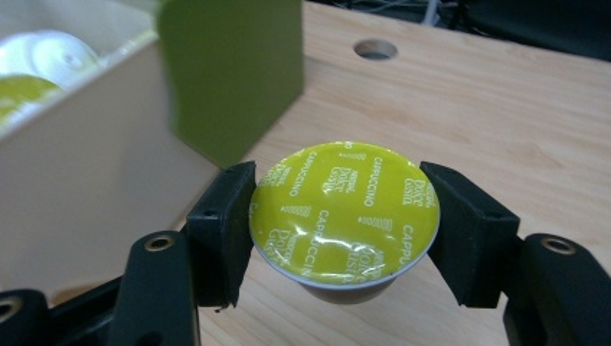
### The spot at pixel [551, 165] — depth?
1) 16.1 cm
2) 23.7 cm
2

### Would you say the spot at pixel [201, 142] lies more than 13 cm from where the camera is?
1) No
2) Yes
2

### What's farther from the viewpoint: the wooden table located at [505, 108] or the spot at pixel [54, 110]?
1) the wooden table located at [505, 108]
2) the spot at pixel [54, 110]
1

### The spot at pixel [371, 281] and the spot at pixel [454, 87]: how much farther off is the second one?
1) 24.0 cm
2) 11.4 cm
1

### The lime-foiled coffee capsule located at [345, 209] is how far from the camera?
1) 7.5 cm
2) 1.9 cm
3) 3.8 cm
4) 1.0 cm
1

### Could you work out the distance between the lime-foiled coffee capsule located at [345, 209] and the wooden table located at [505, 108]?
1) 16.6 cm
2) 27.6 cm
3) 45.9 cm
2

